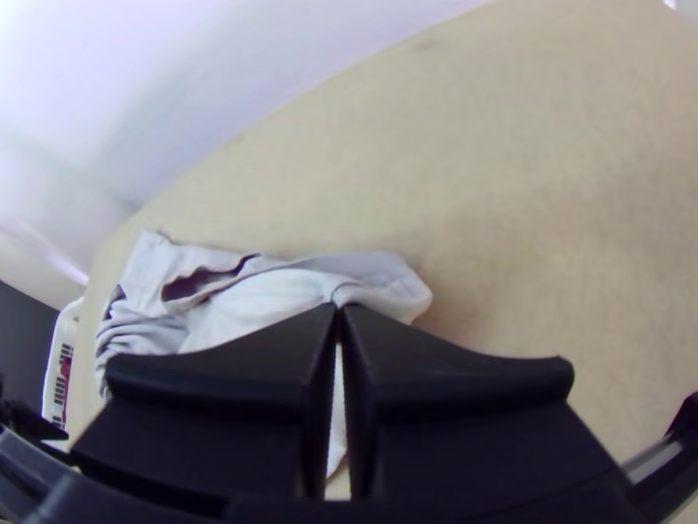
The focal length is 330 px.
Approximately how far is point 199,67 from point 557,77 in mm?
496

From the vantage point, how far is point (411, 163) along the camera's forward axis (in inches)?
10.35

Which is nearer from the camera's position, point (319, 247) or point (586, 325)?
point (586, 325)

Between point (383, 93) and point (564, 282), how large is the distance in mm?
261

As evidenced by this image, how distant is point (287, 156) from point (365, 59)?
16.3 cm

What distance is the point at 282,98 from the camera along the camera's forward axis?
499 millimetres

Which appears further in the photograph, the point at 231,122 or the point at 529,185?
the point at 231,122

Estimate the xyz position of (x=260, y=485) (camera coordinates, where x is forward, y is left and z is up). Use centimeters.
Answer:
(3.0, 1.0, -2.5)

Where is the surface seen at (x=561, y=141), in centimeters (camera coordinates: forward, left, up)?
(19.4, -15.6, 8.3)

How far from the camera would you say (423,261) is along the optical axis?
225 millimetres

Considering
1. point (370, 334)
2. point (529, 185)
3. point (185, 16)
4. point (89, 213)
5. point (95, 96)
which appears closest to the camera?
point (370, 334)

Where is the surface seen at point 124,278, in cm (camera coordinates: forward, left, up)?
(42.6, 34.1, -3.4)

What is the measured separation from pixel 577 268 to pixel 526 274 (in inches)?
1.30

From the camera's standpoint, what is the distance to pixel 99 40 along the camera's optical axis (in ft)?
1.079

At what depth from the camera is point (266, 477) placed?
0.032 m

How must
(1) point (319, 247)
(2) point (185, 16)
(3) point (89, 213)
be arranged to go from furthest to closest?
(3) point (89, 213) > (2) point (185, 16) > (1) point (319, 247)

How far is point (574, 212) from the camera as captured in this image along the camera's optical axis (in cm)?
17.6

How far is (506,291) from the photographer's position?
186mm

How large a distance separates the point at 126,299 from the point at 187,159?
0.338 meters

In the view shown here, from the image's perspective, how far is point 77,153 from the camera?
523mm

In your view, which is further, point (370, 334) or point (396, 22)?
point (396, 22)

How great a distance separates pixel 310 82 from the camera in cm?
47.7

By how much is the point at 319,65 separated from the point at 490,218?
39.1 cm
